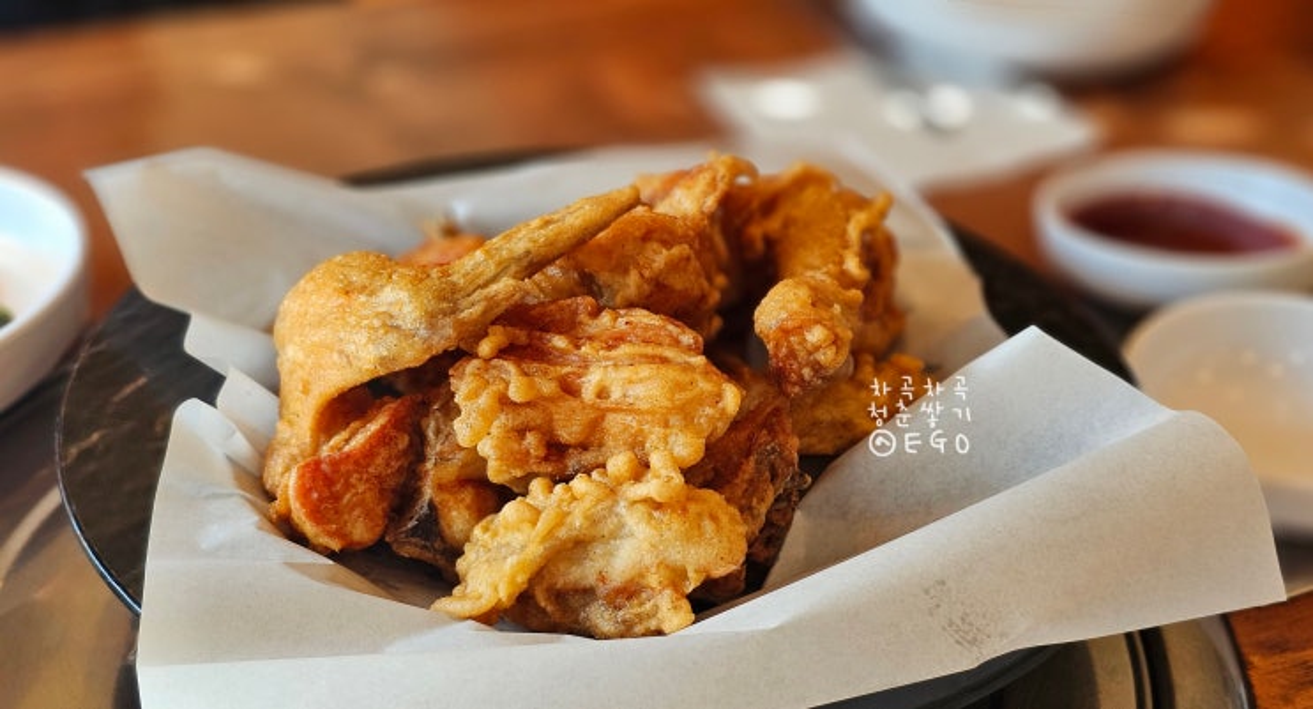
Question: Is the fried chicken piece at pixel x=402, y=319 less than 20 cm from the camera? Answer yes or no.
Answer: No.

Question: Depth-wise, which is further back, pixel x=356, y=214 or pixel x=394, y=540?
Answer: Pixel x=356, y=214.

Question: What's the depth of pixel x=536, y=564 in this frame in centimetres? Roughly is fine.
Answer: 42 cm.

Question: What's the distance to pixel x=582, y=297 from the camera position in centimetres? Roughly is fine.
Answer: 46 cm.

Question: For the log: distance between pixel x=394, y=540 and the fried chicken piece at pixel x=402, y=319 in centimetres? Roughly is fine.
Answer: 6 cm.

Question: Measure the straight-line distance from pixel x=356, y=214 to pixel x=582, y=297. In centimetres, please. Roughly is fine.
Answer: 13 cm.

